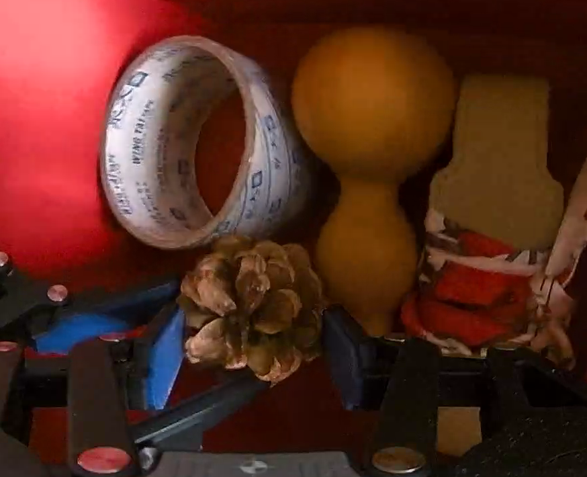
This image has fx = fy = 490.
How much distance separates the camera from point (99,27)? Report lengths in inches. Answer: 7.2in
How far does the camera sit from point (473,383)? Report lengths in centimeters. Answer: 8.8cm
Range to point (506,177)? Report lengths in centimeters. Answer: 14.4cm
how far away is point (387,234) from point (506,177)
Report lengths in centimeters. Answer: 4.5cm
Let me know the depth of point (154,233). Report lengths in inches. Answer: 7.3in
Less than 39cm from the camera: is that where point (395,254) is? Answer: yes
